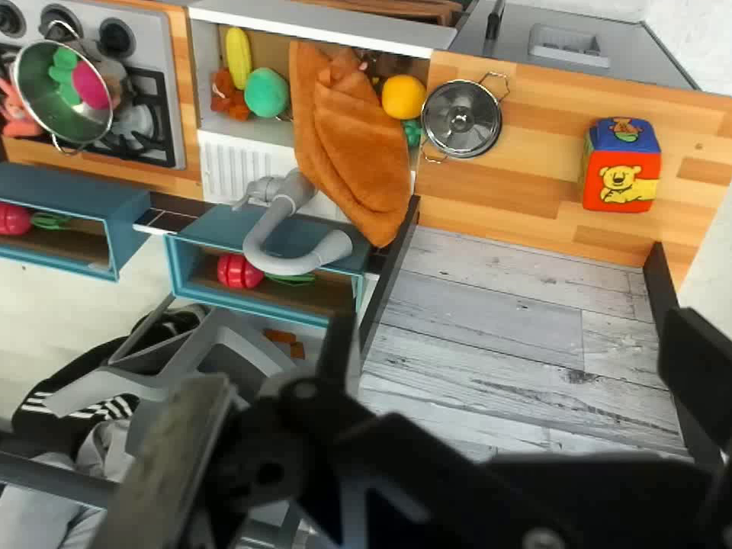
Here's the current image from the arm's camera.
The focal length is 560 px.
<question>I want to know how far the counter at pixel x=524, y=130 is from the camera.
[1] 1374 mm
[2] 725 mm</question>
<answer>2</answer>
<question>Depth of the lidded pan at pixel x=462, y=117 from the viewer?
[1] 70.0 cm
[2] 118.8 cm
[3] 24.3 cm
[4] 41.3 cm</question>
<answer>1</answer>
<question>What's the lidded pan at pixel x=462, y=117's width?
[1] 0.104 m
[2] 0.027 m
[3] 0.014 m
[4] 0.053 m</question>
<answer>1</answer>
